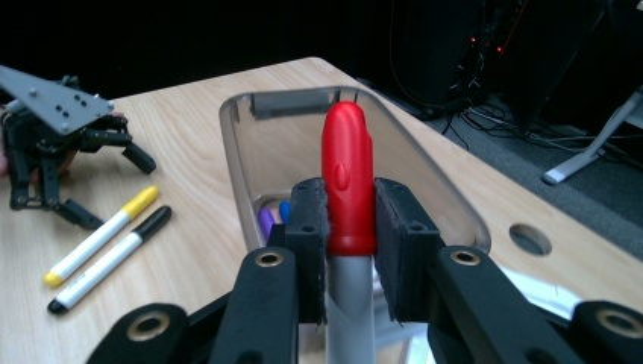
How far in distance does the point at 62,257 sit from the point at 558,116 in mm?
2329

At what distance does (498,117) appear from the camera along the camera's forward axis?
194.8 cm

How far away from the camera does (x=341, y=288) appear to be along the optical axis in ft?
0.316

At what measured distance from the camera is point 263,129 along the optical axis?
0.356 m

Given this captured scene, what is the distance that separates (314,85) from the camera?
630mm

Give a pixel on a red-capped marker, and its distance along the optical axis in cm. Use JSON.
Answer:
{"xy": [348, 176], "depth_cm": 10.6}

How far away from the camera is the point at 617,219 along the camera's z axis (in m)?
1.408

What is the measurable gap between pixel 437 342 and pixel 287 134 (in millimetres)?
319

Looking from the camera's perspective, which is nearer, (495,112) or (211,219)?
(211,219)

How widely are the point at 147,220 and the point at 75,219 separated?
6.6 cm

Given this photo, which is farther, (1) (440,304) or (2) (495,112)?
(2) (495,112)

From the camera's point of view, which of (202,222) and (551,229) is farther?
(551,229)

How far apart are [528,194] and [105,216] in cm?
53.9

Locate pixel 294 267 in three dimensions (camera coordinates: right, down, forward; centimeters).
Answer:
(-0.5, 1.8, 6.8)

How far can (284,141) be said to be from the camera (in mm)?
377

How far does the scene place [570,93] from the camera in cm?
182.1

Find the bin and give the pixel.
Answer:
(241,129)

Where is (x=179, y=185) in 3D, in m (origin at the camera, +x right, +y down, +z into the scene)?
(-0.174, 0.003, 0.406)

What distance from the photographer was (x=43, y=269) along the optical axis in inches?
12.23
